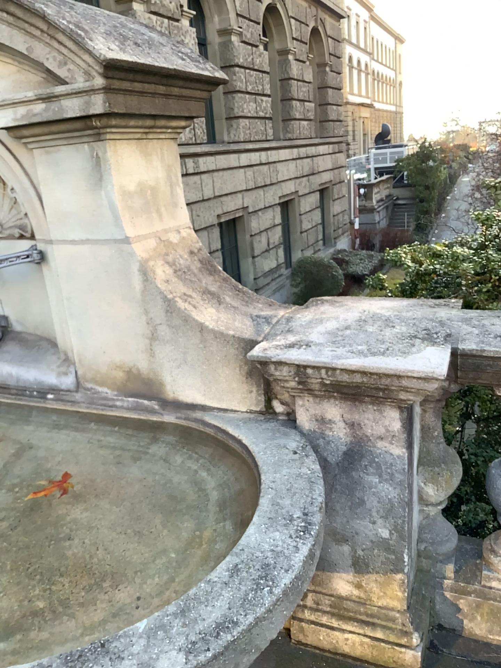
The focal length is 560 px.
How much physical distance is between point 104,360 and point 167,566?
924mm

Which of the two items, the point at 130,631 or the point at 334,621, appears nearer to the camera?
the point at 130,631

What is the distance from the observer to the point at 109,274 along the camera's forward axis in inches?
72.1

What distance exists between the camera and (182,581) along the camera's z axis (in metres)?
1.12

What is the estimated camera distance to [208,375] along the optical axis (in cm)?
179

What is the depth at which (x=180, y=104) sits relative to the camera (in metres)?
1.82

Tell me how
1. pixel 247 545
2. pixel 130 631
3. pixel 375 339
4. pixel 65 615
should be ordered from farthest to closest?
pixel 375 339 → pixel 247 545 → pixel 65 615 → pixel 130 631

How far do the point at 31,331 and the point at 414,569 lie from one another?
5.51ft

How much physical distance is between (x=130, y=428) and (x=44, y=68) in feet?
4.04

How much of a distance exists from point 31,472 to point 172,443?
2.46 feet

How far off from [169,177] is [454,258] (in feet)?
4.42

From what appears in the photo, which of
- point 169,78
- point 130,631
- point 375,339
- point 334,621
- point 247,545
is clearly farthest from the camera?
point 334,621

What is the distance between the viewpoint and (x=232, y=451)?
179 cm

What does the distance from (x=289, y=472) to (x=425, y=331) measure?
1.82 feet

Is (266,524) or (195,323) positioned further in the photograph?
(195,323)

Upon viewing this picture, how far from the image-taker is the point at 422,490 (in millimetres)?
1797

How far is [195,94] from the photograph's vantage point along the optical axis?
73.6 inches

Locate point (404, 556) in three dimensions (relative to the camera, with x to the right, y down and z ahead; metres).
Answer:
(0.48, 0.71, 1.74)

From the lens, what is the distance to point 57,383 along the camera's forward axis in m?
2.08

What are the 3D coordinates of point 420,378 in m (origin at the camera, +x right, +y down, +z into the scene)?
(0.43, 0.13, 1.42)

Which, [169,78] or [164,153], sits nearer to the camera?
[169,78]

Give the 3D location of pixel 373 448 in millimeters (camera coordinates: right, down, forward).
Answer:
(356, 351, 1603)

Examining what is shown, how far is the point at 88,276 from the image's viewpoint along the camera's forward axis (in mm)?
1873
